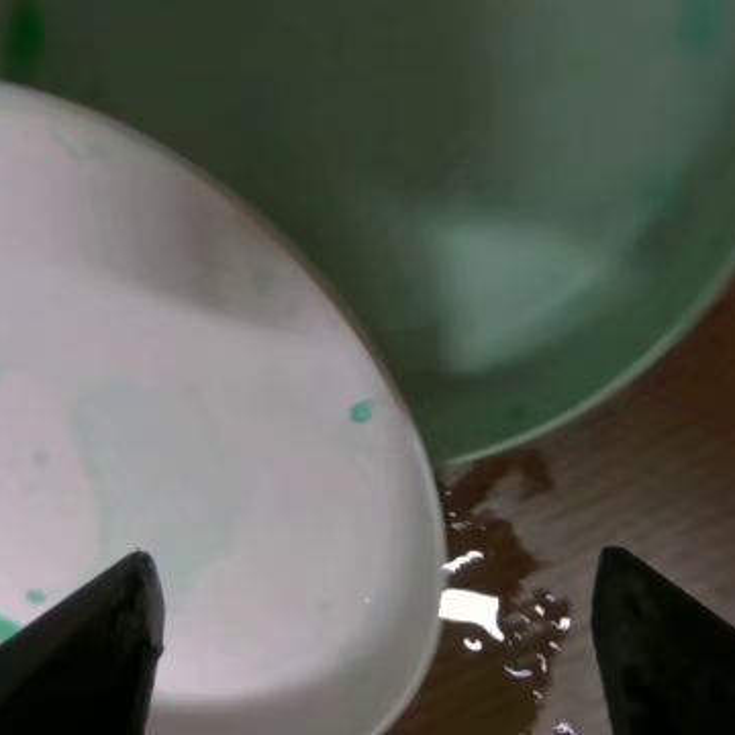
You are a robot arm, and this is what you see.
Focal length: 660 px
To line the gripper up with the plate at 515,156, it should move 3 cm to the right and 5 cm up.
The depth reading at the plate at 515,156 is 15 cm.
